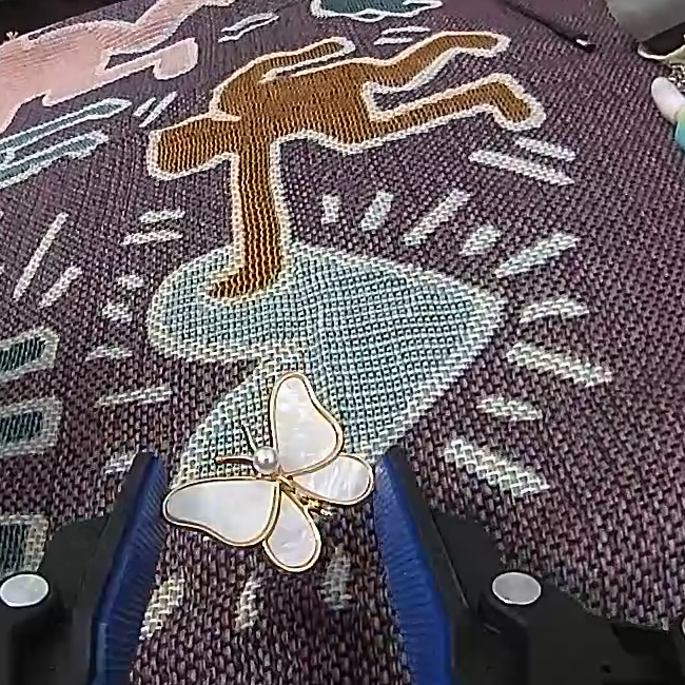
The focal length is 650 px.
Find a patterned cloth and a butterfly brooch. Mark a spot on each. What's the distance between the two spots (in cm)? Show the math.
Patterned cloth: pixel (344, 170), depth: about 25.2 cm
Butterfly brooch: pixel (302, 469), depth: about 16.4 cm
Offset across the image: about 9.8 cm
Depth offset = 25.2 - 16.4 = 8.8 cm
Distance = sqrt(offset across the image^2 + depth offset^2) = sqrt(9.8^2 + 8.8^2) = 13.2 cm
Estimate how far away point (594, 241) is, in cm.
19.1
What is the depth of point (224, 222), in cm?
25.0
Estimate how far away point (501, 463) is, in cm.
14.7
